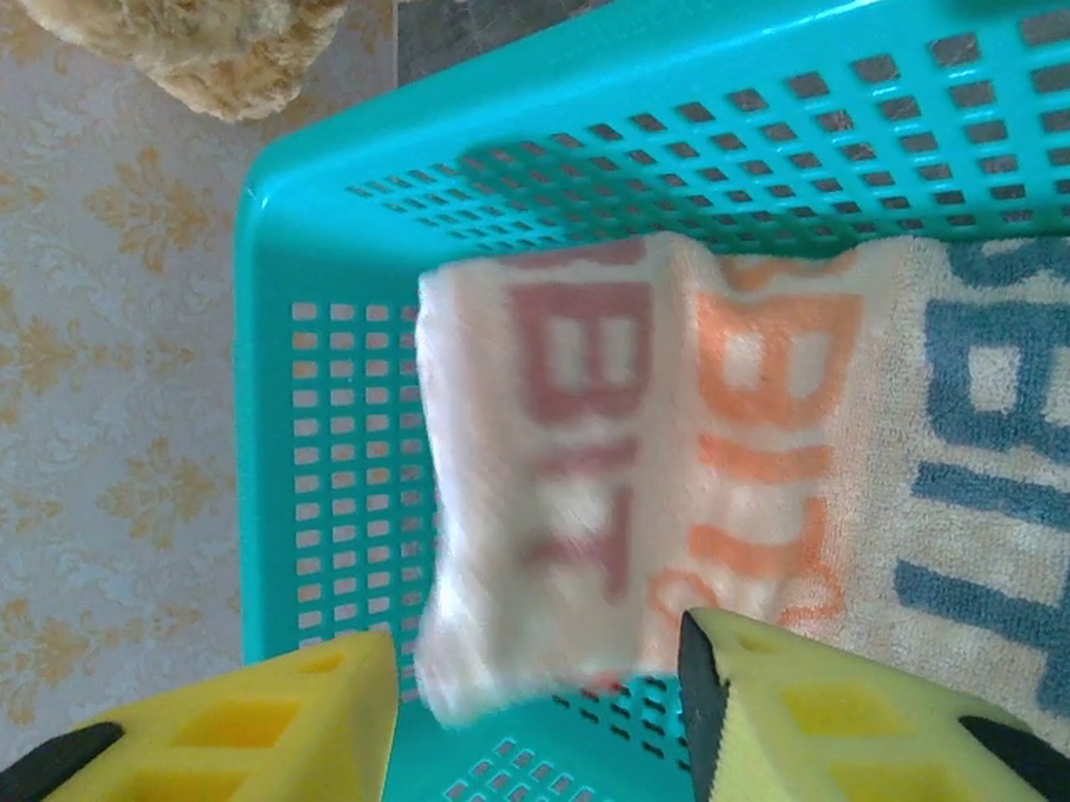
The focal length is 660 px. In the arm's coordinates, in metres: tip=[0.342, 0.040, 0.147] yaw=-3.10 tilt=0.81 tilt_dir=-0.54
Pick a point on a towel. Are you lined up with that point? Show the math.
Towel: at (820, 450)
Going straight down, the gripper lands at: (800, 521)
Gap right in the image ≈ 0.005 m
Gap up in the image ≈ 0.018 m
Image right, in the arm's axes = (cos(yaw), sin(yaw)) = (cos(-3.10), sin(-3.10)) = (-0.999, -0.042)
Image up, in the arm's axes = (-sin(yaw), cos(yaw)) = (0.042, -0.999)
Move = gap right × image right + gap up × image up = 0.005 × (-0.999, -0.042) + 0.018 × (0.042, -0.999) = (-0.004, -0.018) m
Goal = tip + move = (0.342, 0.040) + (-0.004, -0.018) = (0.338, 0.022) m
Length of the move = √((-0.004)² + (-0.018)²) = 0.018 m
Lined up (within 0.02 m)? 0.018 < 0.02, so yes
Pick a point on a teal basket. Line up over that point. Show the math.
Teal basket: at (774, 126)
Going straight down, the gripper lands at: (800, 521)
Gap right in the image ≈ 0.011 m (measured in the arm's xy plane; from this camera angle, the point appears left of the landing spot)
Gap up in the image ≈ 0.086 m
Image right, in the arm's axes = (cos(yaw), sin(yaw)) = (cos(-3.10), sin(-3.10)) = (-0.999, -0.042)
Image up, in the arm's axes = (-sin(yaw), cos(yaw)) = (0.042, -0.999)
Move = gap right × image right + gap up × image up = 0.011 × (-0.999, -0.042) + 0.086 × (0.042, -0.999) = (-0.007, -0.086) m
Goal = tip + move = (0.342, 0.040) + (-0.007, -0.086) = (0.335, -0.046) m
Length of the move = √((-0.007)² + (-0.086)²) = 0.086 m
Lined up to begin with (within 0.02 m)? 0.086 ≥ 0.02, so no
